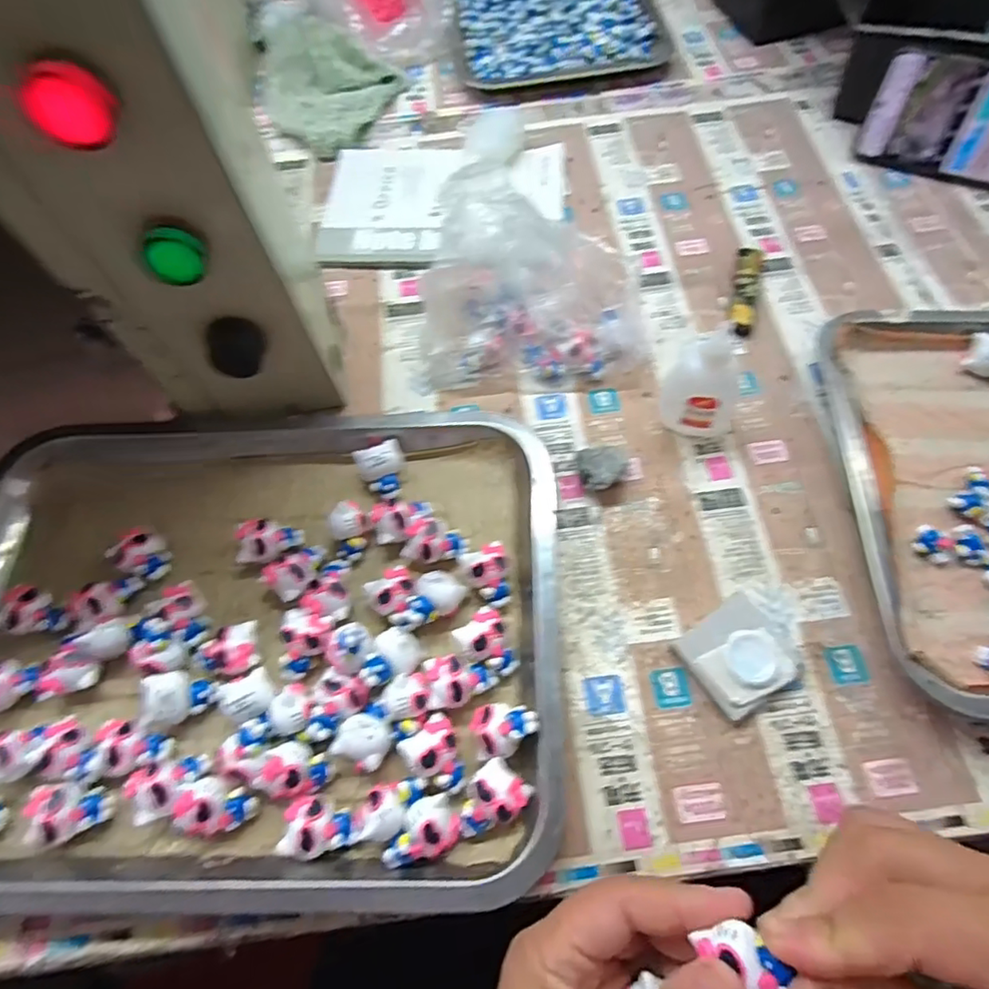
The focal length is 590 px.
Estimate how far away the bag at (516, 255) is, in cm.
39.7
